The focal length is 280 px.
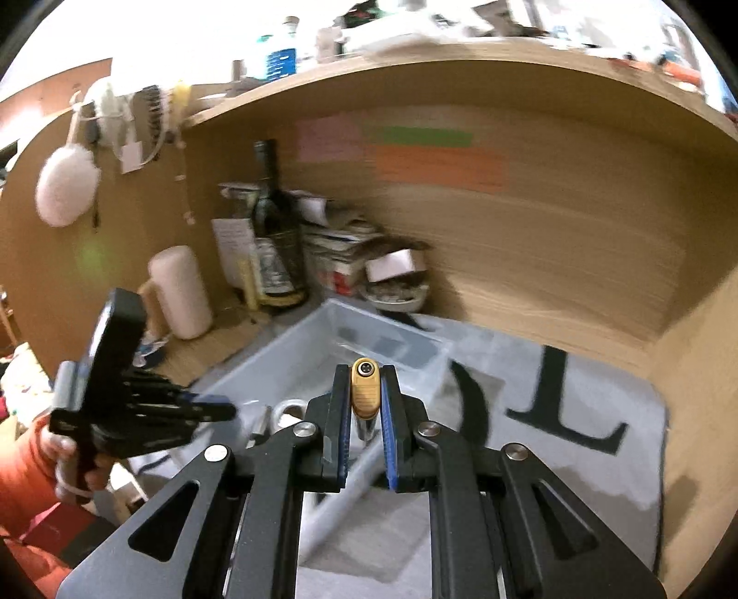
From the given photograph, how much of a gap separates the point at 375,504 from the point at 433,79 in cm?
38.6

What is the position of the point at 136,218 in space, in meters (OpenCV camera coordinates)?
(-0.362, -0.141, 0.336)

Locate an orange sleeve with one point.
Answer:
(21, 478)

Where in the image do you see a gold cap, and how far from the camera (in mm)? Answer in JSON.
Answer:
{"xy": [366, 385], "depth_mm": 108}

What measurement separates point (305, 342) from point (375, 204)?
0.893ft

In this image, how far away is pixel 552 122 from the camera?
0.252 metres

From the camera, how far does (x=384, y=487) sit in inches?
8.71

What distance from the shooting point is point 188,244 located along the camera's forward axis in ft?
1.418

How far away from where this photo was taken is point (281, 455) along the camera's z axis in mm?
65

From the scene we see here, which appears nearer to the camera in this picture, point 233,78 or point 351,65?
point 351,65

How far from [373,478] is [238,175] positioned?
545 mm

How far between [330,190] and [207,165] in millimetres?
242

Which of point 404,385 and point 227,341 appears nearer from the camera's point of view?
point 404,385

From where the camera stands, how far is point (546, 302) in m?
0.375

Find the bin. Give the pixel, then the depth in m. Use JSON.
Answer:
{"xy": [369, 332], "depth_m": 0.340}

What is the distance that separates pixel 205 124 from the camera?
1.088 feet

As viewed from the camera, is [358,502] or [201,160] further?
[201,160]

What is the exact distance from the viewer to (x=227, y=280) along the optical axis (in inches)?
20.83

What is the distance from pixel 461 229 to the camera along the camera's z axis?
1.340 ft

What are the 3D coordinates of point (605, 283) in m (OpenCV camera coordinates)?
(0.358, -0.033, 0.303)
